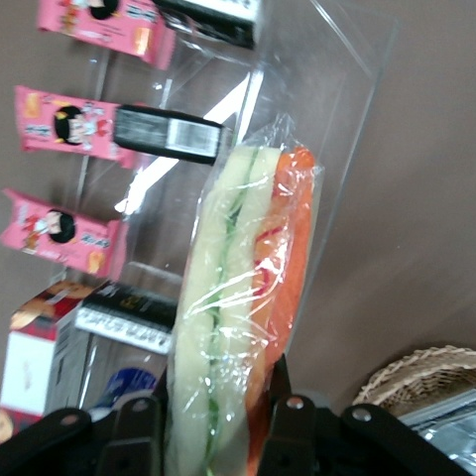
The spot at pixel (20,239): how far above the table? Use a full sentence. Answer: Relative to the table, the height of the spot at pixel (20,239) is 6.7 centimeters.
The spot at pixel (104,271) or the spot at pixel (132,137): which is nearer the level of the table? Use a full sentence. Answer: Of the spot at pixel (104,271) and the spot at pixel (132,137), the spot at pixel (104,271) is lower.
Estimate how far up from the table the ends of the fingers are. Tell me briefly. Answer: The fingertips are 26.0 centimeters off the table.
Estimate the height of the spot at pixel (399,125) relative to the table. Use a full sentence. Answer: Measured up from the table, the spot at pixel (399,125) is at 0.0 centimeters.
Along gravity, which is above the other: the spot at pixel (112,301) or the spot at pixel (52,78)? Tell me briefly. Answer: The one that's higher is the spot at pixel (112,301).
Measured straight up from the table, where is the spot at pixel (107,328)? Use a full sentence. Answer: Measured up from the table, the spot at pixel (107,328) is at 14.3 centimeters.
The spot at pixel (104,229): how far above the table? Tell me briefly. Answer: The spot at pixel (104,229) is 6.5 centimeters above the table.
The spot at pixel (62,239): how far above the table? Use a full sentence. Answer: Measured up from the table, the spot at pixel (62,239) is at 6.7 centimeters.
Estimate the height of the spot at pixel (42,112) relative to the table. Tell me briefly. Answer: The spot at pixel (42,112) is 6.8 centimeters above the table.
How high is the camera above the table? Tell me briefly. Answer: The lens's height over the table is 40.0 centimeters.
